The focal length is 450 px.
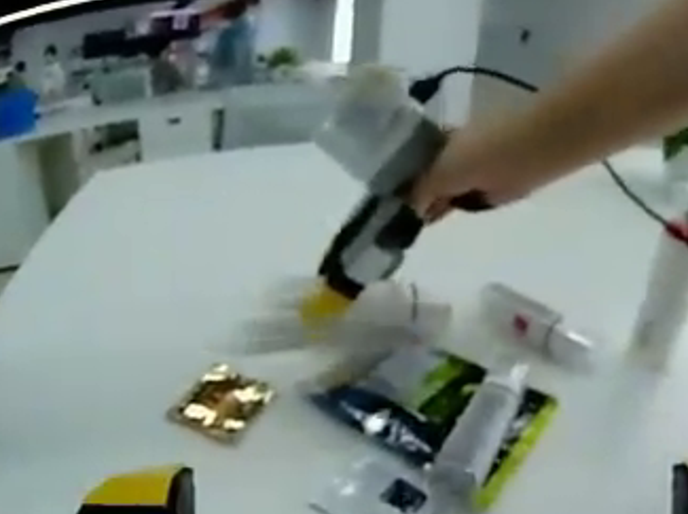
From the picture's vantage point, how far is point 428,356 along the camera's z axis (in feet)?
1.15

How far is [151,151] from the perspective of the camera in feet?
6.97

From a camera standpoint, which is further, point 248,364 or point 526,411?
point 248,364

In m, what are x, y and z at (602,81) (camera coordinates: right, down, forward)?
(0.140, -0.102, 0.208)

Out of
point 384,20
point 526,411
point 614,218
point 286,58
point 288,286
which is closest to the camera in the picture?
point 526,411

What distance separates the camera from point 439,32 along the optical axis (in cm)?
257.4

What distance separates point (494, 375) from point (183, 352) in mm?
253

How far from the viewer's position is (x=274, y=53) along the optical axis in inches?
192.52

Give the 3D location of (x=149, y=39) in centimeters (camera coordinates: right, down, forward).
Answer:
(-227.5, -242.3, 429.2)

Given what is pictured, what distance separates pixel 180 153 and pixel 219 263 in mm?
1857

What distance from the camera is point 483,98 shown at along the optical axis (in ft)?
10.56

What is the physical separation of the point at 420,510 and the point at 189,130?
221.1 centimetres

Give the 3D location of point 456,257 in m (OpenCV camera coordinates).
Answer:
(0.134, 0.000, 0.525)

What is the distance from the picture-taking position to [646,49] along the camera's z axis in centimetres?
18.7

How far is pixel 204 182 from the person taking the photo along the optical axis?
82.7 centimetres

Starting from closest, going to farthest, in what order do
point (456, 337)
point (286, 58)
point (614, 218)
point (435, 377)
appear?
point (435, 377)
point (456, 337)
point (614, 218)
point (286, 58)

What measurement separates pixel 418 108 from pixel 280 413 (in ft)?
0.74

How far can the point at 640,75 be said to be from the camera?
193mm

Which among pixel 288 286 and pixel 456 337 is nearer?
pixel 456 337

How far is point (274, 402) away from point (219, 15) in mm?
5129

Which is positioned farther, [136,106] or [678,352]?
[136,106]

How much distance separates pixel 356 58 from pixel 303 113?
182.3 centimetres

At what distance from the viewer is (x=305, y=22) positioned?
4.85 meters
